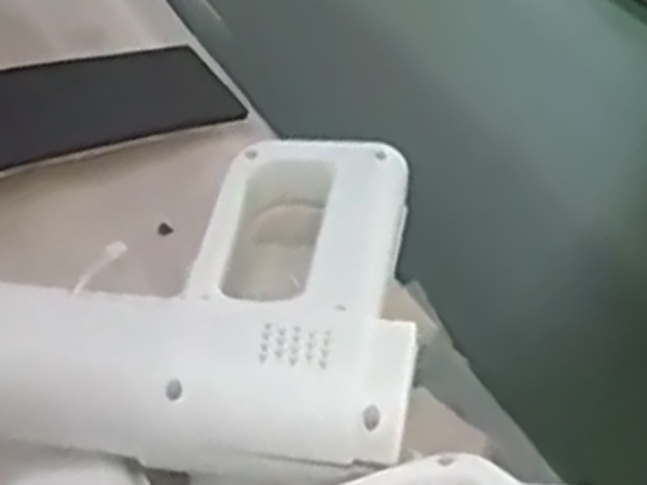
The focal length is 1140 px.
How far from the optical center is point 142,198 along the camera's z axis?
0.72 m

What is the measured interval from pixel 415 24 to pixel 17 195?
1321 mm

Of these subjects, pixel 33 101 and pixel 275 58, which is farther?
pixel 275 58

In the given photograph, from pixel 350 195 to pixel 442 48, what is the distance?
4.856ft

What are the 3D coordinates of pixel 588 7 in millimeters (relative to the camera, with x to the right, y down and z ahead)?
(403, -362, 1826)

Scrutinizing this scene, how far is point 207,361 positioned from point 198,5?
1.41m

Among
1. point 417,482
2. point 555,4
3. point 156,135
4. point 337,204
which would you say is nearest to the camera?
point 417,482

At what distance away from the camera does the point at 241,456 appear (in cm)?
45.7

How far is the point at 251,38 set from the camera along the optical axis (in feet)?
5.94

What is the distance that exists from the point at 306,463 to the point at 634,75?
1.60 meters

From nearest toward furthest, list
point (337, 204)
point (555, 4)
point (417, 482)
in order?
point (417, 482)
point (337, 204)
point (555, 4)

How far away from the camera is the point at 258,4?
1.76m

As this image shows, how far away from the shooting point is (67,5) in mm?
864

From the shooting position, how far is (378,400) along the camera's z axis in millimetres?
446

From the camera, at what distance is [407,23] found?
191.9 cm

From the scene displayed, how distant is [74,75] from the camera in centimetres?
81.9

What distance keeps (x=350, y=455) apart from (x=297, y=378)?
36 mm

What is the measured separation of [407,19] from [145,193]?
126.1cm

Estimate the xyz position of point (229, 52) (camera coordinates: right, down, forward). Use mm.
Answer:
(-152, -308, 1842)

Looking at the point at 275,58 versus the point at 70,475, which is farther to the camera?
the point at 275,58

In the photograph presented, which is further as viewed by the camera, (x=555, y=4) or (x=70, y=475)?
(x=555, y=4)

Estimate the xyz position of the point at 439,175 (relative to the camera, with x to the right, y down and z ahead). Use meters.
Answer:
(0.197, -0.117, 2.007)

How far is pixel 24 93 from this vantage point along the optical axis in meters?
0.80
